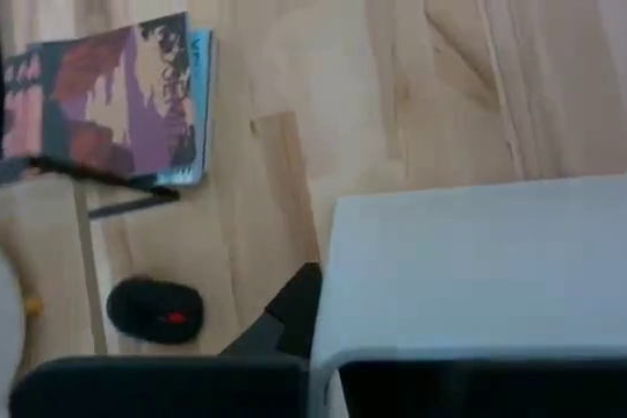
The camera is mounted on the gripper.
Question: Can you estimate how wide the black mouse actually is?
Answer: 5.9 centimeters

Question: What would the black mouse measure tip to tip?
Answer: 10.0 centimeters

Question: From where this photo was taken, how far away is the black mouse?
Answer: 36.0 centimeters

